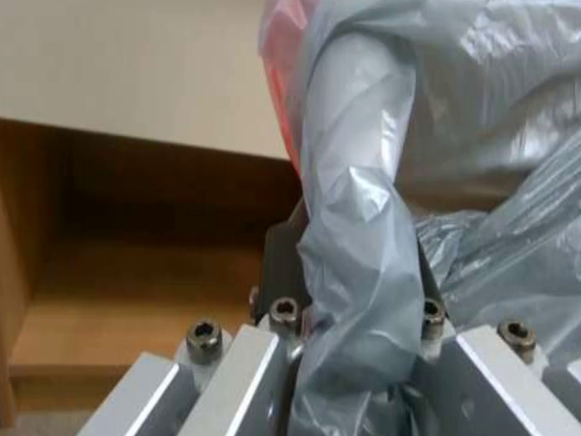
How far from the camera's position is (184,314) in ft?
1.715

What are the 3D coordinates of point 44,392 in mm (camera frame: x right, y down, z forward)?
(-267, 143, 442)

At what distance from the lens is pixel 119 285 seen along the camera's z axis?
52.8 centimetres

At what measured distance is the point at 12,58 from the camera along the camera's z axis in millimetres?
312

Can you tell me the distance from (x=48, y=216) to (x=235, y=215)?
0.950ft

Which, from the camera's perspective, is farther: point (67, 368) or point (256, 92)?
point (67, 368)

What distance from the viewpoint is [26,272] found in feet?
1.469

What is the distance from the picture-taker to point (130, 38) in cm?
32.7

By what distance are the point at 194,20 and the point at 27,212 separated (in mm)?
265

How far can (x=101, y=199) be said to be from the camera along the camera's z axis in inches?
25.71

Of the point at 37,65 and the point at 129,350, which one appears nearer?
the point at 37,65

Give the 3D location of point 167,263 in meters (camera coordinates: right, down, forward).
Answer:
(-0.176, 0.048, 0.580)

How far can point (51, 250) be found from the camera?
53.8 centimetres

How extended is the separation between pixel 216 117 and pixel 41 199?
0.265 m

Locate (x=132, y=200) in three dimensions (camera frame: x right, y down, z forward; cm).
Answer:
(-26.1, -2.1, 67.0)

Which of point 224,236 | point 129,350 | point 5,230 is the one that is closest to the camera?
point 5,230

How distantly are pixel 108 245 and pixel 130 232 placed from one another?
0.038m

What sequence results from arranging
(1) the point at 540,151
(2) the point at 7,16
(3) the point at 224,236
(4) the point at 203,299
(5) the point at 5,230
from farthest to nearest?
(3) the point at 224,236, (4) the point at 203,299, (5) the point at 5,230, (2) the point at 7,16, (1) the point at 540,151

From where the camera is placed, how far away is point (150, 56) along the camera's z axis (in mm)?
335

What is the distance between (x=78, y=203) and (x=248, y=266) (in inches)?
10.80

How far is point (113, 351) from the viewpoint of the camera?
456 millimetres

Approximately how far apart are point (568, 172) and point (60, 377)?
480mm

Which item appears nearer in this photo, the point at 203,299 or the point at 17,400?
the point at 17,400
